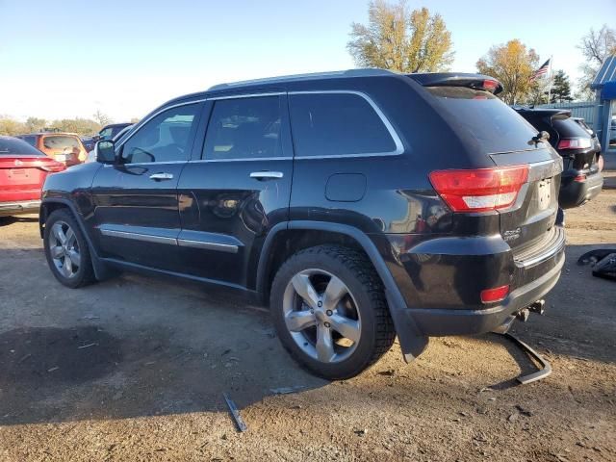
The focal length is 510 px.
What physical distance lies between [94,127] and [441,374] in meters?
63.8

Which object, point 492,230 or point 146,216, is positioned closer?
point 492,230

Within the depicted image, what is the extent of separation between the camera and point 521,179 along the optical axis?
9.36ft

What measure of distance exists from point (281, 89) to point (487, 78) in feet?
4.60

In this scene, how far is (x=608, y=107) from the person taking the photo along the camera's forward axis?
2169cm

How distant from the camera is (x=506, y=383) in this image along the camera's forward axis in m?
3.19

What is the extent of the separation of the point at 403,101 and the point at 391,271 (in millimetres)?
1003

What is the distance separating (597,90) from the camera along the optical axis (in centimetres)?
2256

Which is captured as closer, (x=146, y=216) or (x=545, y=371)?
(x=545, y=371)

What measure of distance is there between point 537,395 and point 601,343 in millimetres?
1037

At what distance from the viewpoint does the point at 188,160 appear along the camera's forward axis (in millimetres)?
4051

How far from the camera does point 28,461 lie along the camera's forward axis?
259cm

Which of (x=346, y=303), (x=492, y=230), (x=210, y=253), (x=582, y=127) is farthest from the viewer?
(x=582, y=127)

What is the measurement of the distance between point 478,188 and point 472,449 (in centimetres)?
133

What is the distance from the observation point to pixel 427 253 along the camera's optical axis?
2.73 metres

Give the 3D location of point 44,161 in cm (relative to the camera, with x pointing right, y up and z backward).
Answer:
(-450, 119, -870)

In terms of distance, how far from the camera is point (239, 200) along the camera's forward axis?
11.8 ft

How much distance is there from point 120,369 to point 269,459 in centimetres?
150

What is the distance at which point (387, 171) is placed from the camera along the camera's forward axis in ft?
9.45

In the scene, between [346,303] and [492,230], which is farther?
[346,303]

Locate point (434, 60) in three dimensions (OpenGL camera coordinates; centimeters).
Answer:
(1291, 1742, -5181)

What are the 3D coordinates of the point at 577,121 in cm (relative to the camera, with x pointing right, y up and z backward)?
(386, 157, -729)

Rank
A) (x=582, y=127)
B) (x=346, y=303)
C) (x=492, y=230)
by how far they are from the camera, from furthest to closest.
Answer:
(x=582, y=127) → (x=346, y=303) → (x=492, y=230)
